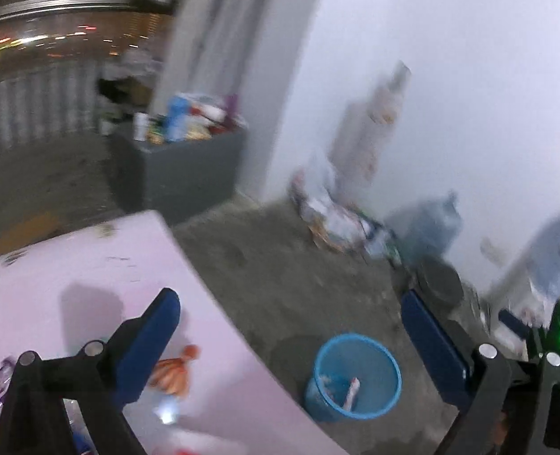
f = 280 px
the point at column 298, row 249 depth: 51 inches
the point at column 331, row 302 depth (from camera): 43 inches
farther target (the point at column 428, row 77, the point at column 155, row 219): the point at column 428, row 77
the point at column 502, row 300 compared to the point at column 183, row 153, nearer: the point at column 183, row 153
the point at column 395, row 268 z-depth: 54 inches
